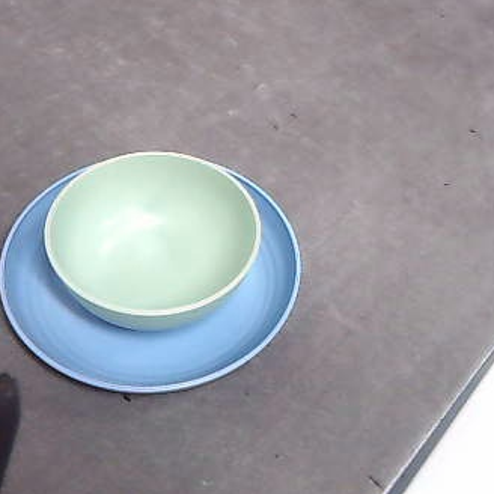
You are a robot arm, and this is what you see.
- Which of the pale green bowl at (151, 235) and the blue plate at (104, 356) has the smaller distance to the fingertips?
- The blue plate is closer.
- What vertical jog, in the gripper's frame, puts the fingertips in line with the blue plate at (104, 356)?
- The up/down offset of the blue plate at (104, 356) from the tool axis, in the gripper's own frame, is 6.4 inches down.
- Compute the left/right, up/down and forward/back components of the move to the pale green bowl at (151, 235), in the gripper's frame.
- It's 3.6 inches to the left, 4.4 inches down and 14.3 inches forward.
